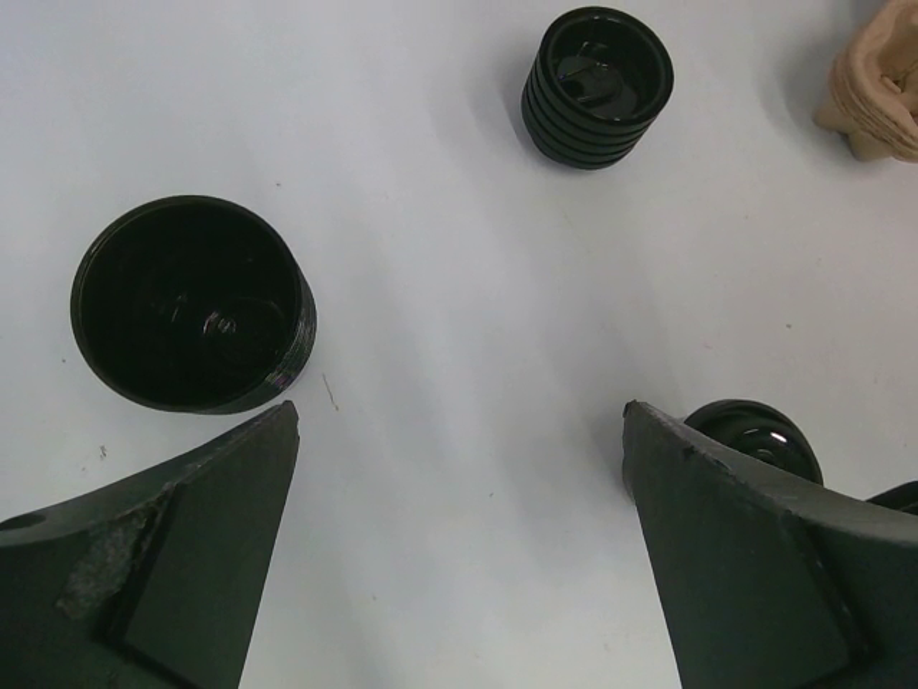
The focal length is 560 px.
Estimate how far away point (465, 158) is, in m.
0.400
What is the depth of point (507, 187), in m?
0.402
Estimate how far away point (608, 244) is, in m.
0.407
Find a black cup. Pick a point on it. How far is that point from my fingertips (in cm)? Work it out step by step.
Where the fingertips would meet: at (457, 415), depth ≈ 14.9 cm
Black cup: at (600, 75), depth ≈ 37.6 cm
Ahead = object depth − fingertip depth = 37.6 − 14.9 = 22.7 cm
Right of the fingertips ≈ 9.4 cm
Down from the fingertips ≈ -20.2 cm
Distance = √(ahead² + right² + down²) = √(22.7² + 9.4² + (-20.2)²) = 31.8 cm
